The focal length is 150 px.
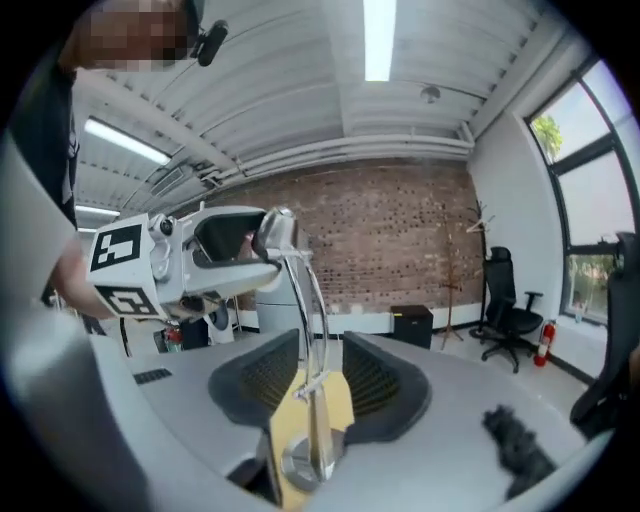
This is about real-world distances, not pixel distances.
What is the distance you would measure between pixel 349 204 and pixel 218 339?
2.54 meters

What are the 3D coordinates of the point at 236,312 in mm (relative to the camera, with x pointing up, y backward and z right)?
(-906, -2188, -1436)

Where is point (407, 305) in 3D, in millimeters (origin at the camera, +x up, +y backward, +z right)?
(-616, -1733, 1073)

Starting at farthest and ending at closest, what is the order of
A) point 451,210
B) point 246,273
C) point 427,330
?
1. point 451,210
2. point 427,330
3. point 246,273

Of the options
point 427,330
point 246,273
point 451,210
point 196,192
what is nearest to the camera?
point 246,273

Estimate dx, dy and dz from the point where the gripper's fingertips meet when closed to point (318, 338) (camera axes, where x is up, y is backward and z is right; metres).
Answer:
(-1.112, -1.896, -0.069)

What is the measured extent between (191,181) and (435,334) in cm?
447.1

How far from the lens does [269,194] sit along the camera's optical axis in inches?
85.42

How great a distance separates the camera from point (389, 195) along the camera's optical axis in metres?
1.87

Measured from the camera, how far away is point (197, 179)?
1881mm

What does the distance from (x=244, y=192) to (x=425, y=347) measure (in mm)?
3352

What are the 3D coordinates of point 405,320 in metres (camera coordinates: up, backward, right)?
(-0.654, -1.380, 0.847)

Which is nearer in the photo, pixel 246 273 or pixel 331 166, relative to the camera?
pixel 246 273

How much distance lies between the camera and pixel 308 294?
1852mm

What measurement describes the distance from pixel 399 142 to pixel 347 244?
1522 mm

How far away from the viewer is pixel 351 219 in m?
1.96

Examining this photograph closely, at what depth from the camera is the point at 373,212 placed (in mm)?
1908

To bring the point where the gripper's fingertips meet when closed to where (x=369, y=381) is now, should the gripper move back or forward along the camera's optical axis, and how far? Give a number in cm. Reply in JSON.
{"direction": "back", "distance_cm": 3.6}

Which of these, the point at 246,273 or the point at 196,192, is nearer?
the point at 246,273

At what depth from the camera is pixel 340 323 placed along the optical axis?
1.97 m

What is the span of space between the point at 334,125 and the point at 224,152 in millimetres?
1728

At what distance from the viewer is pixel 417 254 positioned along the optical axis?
5.923 feet

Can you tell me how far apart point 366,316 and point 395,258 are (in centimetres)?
86.5

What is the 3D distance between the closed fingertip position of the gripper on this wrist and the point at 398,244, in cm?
201.8

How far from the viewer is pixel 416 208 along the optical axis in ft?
5.92

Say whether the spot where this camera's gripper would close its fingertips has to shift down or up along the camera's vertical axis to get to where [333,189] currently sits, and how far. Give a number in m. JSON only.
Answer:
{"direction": "up", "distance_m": 1.011}

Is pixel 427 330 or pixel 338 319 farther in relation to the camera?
pixel 338 319
